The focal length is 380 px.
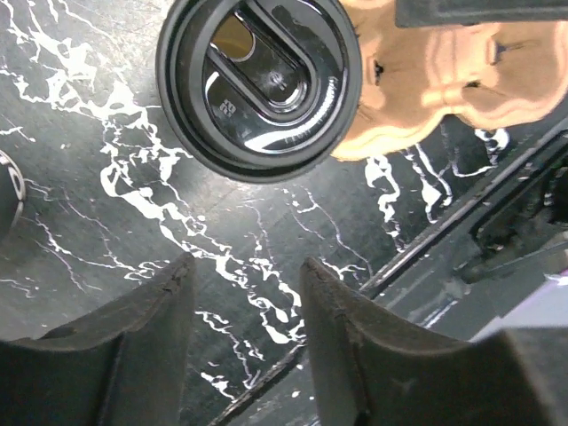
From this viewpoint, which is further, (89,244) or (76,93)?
(89,244)

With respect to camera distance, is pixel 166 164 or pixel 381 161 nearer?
pixel 166 164

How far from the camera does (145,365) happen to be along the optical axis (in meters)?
0.078

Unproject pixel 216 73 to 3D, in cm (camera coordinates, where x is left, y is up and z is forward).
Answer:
(2.5, 5.1, 13.9)

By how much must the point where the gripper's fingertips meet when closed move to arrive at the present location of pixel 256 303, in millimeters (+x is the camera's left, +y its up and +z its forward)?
(8, -54, 164)

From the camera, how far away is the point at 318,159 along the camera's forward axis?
0.553 ft

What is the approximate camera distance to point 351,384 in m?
0.074

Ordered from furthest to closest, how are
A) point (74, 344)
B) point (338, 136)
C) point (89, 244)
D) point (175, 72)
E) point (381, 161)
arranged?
point (381, 161), point (89, 244), point (338, 136), point (175, 72), point (74, 344)

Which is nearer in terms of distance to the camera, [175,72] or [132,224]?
[175,72]

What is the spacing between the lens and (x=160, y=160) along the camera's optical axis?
0.848ft

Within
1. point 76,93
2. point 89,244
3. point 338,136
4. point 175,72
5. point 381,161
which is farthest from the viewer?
point 381,161

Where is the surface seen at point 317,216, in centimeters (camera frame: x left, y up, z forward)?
(-2.6, -0.3, 31.1)

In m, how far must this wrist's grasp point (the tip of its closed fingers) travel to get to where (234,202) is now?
0.140

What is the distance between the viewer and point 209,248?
286 mm

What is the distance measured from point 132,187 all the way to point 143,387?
7.98 inches

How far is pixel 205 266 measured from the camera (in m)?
0.289

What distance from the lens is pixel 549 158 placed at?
1.231 ft

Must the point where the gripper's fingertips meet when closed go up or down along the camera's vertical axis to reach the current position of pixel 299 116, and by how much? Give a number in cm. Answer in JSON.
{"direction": "up", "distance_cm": 5.7}

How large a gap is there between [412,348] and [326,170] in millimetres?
245

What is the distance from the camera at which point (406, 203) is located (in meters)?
0.336

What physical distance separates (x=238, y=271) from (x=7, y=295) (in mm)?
163

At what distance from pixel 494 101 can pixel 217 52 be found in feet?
0.759

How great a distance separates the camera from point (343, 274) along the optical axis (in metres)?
0.334

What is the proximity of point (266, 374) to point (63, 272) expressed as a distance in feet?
0.622

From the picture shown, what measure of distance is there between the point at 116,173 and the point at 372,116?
18.0 centimetres

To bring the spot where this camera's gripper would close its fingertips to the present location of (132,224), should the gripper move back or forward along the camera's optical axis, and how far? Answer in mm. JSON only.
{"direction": "forward", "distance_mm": 114}

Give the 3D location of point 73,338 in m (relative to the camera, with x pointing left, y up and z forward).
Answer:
(0.038, -0.023, 0.067)
